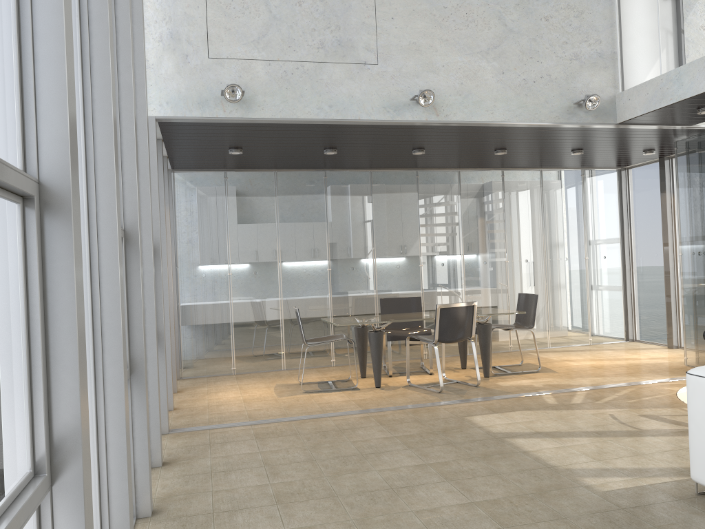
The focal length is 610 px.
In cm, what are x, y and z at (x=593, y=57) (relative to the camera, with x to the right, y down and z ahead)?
(245, -211, 623)

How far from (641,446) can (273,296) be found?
16.5ft

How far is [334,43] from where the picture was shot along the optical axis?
18.3 feet

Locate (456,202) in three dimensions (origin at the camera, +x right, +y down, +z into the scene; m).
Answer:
(1.51, -0.90, 8.84)

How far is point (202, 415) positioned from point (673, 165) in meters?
7.13

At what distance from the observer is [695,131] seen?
22.4 feet

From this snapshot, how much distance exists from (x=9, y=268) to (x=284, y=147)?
5406 millimetres

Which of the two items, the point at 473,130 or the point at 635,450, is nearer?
the point at 635,450

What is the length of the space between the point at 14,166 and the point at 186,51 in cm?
423

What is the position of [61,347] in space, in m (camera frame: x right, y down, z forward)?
(-0.78, 0.22, 1.63)

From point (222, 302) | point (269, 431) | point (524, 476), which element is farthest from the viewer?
point (222, 302)

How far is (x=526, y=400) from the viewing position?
5.83 meters

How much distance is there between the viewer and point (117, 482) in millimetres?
2513

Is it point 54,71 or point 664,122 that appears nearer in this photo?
point 54,71

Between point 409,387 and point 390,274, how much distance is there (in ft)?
7.31

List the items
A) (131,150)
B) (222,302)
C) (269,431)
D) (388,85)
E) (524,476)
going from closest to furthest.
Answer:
(131,150), (524,476), (269,431), (388,85), (222,302)

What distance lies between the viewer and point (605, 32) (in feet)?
20.6

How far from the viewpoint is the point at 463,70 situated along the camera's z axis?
588 centimetres

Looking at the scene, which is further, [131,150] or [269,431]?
[269,431]

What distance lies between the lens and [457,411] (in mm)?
5514

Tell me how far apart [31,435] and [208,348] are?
6503 millimetres

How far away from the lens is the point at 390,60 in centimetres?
570

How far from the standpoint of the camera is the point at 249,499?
3.60 metres
